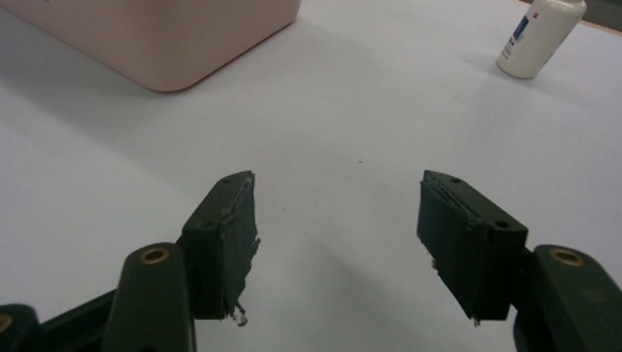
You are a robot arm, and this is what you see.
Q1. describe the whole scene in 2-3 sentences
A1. The view looks past two dark gripper fingers, spread apart with nothing between them, onto a plain white tabletop. A smooth pale pink bin or box is cut off at the top left. A small white cylindrical container with a printed label is at the top right, also cut off by the frame.

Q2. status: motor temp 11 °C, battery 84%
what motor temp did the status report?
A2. 11 °C

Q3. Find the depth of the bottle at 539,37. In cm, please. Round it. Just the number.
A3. 21

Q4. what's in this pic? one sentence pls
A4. A black two-finger gripper is held open over a white surface, with part of a pinkish container and a white bottle-like item near the top edge.

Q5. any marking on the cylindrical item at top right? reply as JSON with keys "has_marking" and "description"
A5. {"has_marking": true, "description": "printed label with a blue patch, a bit of red and small dark text"}

